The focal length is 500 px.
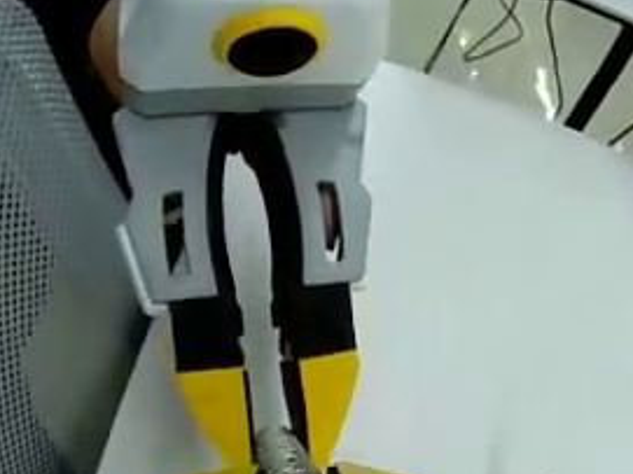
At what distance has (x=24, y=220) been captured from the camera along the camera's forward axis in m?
0.181

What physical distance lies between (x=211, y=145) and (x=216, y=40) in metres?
0.046

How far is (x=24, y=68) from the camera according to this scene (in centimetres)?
16.3

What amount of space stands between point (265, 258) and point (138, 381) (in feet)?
0.348

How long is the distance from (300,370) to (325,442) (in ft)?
0.089

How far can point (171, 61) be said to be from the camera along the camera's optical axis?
4.63 inches

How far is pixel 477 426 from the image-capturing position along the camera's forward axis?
10.03 inches

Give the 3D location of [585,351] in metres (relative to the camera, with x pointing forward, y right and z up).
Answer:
(0.305, 0.190, -0.078)

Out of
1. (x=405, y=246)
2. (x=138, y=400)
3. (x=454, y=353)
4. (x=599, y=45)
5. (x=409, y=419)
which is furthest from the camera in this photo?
(x=599, y=45)

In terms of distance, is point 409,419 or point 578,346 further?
point 578,346

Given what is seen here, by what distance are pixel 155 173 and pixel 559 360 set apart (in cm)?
27.9

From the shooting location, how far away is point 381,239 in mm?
324

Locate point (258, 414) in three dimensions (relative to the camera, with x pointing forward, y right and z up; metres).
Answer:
(0.235, -0.028, -0.089)

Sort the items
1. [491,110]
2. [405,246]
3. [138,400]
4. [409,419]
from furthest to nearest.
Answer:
[491,110] > [405,246] > [409,419] > [138,400]

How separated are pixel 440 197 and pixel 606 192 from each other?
206 mm

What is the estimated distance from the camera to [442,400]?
261 mm

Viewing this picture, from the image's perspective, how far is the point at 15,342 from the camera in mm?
181

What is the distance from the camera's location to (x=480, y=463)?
9.49 inches

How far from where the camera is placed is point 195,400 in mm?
142

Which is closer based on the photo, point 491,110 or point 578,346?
point 578,346

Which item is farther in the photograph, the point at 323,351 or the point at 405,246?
the point at 405,246

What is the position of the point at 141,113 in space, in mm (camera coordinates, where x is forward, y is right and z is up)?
(141, -53, 38)

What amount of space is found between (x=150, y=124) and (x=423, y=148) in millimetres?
289
